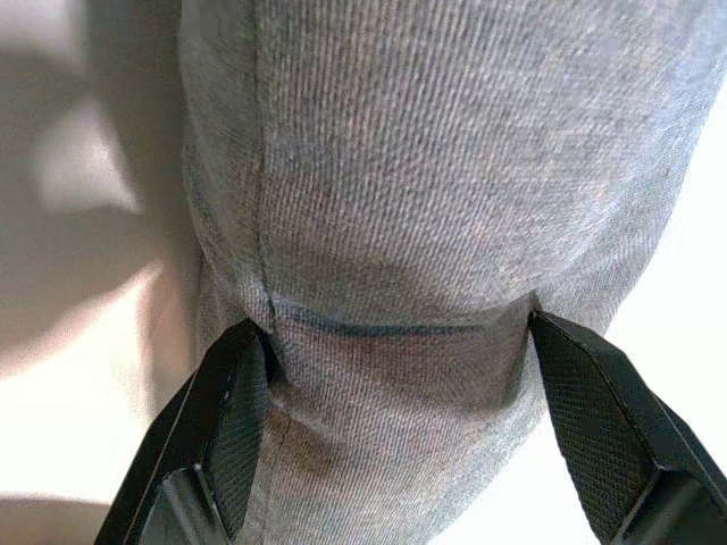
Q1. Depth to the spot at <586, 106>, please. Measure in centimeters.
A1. 6.1 cm

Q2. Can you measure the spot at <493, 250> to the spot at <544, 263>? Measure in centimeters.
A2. 1.7 cm

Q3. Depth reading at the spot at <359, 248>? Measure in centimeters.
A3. 6.6 cm

